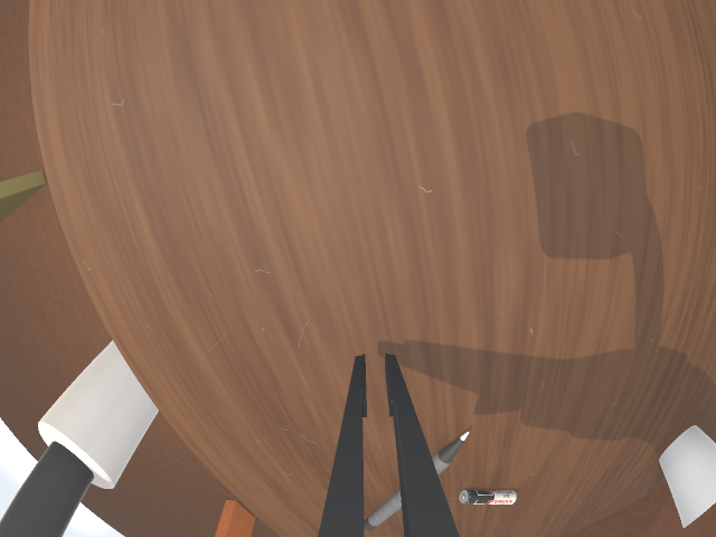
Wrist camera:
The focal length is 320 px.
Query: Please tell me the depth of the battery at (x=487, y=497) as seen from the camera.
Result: 0.157 m
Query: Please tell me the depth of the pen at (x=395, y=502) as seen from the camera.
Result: 0.155 m
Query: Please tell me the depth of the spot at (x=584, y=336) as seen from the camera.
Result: 0.114 m
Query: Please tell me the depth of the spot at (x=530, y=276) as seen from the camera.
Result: 0.103 m
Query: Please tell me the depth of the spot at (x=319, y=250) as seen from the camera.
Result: 0.101 m
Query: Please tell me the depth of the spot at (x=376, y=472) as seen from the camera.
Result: 0.152 m
